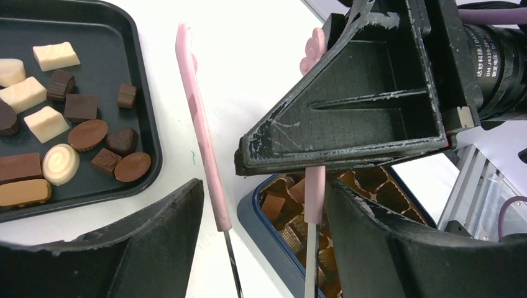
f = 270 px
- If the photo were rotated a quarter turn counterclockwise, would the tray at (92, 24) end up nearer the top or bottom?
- Bottom
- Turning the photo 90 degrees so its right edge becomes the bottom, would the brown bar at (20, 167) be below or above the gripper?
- Above
